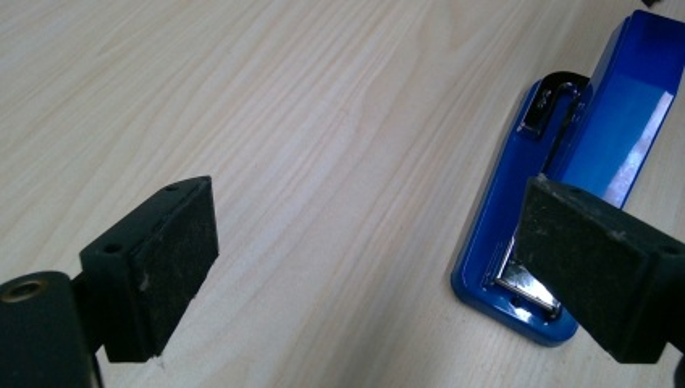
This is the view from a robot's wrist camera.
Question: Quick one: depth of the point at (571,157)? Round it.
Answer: The scene depth at the point at (571,157) is 13 centimeters.

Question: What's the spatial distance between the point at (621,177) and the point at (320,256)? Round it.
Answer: distance from the point at (621,177) to the point at (320,256) is roughly 12 centimeters

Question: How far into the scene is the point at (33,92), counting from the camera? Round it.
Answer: The point at (33,92) appears at a camera distance of 21 centimeters.

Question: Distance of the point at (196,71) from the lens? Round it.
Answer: Relative to the camera, the point at (196,71) sits at a depth of 21 centimeters.

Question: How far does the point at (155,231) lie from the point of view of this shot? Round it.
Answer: The distance from the camera to the point at (155,231) is 7 centimeters.

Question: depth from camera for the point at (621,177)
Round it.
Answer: From the lens, the point at (621,177) is about 13 centimeters away.

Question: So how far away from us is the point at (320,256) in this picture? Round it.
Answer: In this image, the depth of the point at (320,256) is roughly 16 centimeters.

